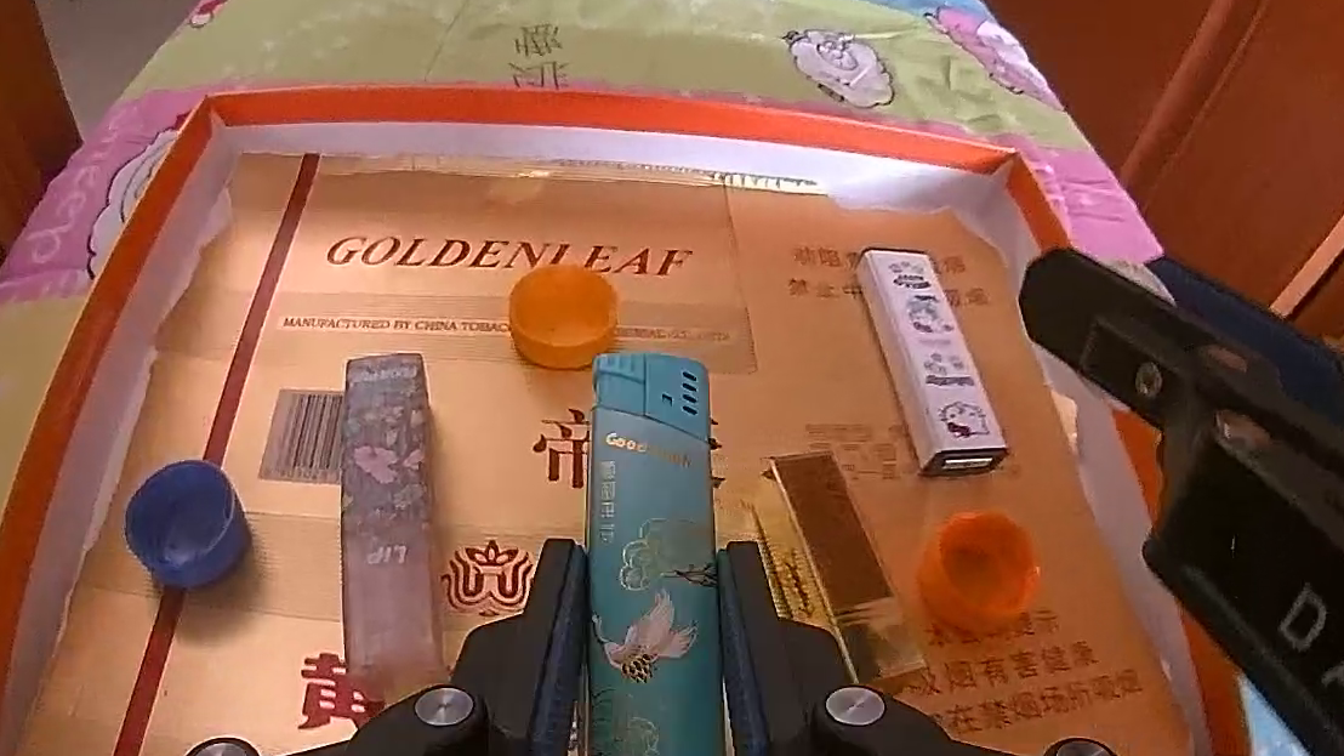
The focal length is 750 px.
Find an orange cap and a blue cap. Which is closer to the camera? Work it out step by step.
Orange cap: at (558, 307), depth ≈ 20.3 cm
Blue cap: at (187, 532), depth ≈ 14.5 cm
Depths: 14.5 < 20.3
Closer to the camera: blue cap
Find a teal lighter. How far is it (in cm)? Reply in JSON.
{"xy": [653, 728], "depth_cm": 10.3}
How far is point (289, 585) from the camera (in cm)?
15.3
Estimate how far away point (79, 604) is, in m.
0.137
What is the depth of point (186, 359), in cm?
18.8
